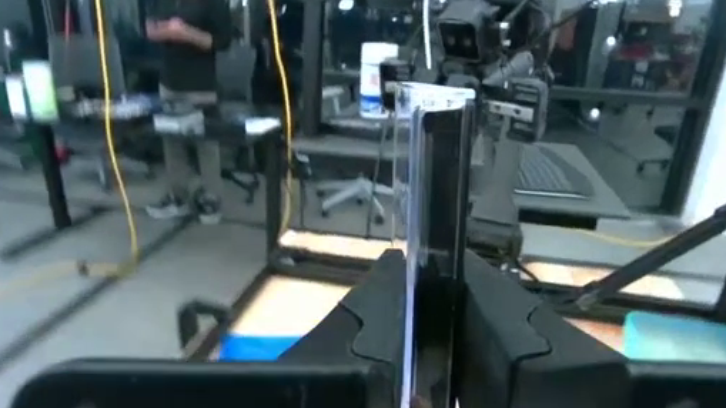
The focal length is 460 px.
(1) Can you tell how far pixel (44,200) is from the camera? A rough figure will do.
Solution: About 326 centimetres.
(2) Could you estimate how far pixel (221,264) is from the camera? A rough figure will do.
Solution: About 254 centimetres.
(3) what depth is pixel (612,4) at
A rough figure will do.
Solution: About 316 centimetres.
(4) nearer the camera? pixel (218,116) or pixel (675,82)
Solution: Pixel (218,116).
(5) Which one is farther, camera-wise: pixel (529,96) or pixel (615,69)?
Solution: Pixel (615,69).
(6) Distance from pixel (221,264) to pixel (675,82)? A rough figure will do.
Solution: About 327 centimetres.
